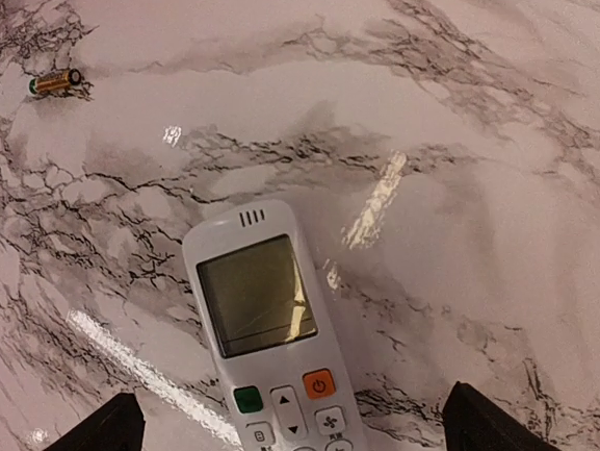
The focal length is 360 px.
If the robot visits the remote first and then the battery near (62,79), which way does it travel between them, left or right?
left
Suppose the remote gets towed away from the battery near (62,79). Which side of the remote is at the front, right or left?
right
